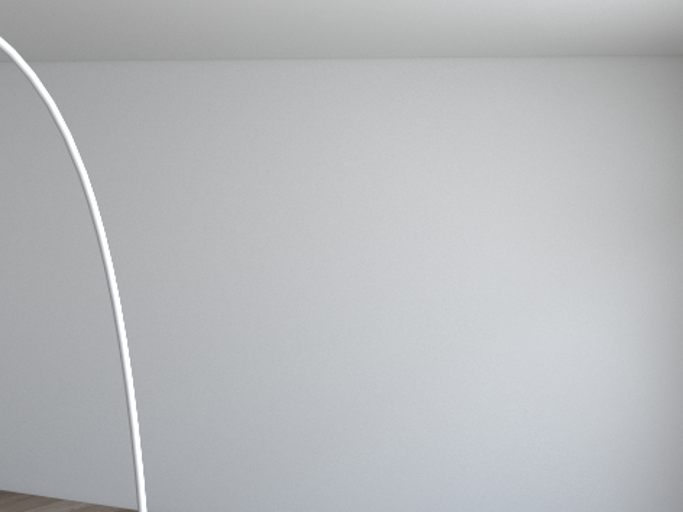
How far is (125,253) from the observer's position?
317 inches

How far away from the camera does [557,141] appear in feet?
24.2

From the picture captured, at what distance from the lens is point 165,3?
6.45 meters

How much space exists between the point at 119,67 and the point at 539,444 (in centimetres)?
347

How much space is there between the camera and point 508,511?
732 cm

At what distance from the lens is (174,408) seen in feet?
25.9

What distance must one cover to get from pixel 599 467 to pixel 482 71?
2304mm

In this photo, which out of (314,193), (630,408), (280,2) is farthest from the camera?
(314,193)

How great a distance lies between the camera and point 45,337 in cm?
816

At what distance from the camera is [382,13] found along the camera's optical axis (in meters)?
6.50

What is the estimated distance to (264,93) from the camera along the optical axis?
7845 mm

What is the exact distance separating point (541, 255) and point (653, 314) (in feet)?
2.18

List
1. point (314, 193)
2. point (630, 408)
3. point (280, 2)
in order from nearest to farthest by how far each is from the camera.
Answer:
point (280, 2), point (630, 408), point (314, 193)

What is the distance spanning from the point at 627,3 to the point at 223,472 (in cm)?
359

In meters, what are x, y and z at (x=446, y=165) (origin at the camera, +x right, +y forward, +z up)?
(0.59, 7.53, 0.52)

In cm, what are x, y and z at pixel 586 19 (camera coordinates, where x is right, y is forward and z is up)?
(116, 645, 114)

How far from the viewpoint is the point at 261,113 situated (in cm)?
784

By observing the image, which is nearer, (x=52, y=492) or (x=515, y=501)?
(x=515, y=501)

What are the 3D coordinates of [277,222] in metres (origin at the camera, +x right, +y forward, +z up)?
(-0.39, 7.78, 0.21)

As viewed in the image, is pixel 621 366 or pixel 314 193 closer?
pixel 621 366

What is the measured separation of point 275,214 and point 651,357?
2.28m

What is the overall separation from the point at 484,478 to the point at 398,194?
5.56ft

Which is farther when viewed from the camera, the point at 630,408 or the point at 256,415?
the point at 256,415
